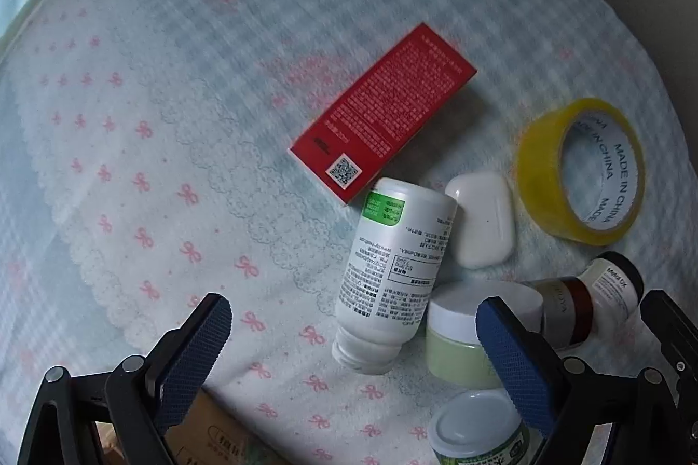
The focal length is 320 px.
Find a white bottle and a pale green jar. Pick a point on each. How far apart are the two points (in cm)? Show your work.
White bottle: pixel (392, 267), depth ≈ 15.6 cm
Pale green jar: pixel (459, 340), depth ≈ 14.6 cm
Difference across the image ≈ 5.1 cm
Depth difference = 15.6 − 14.6 = 1.0 cm
Straight-line distance = √(difference across the image² + depth difference²) = √(5.1² + 1.0²) = 5.2 cm
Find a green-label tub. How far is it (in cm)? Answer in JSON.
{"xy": [480, 443], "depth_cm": 15.1}
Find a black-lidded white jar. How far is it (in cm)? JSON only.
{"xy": [615, 283], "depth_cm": 15.9}
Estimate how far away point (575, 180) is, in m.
0.191
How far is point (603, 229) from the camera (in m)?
0.163
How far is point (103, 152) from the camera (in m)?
0.181
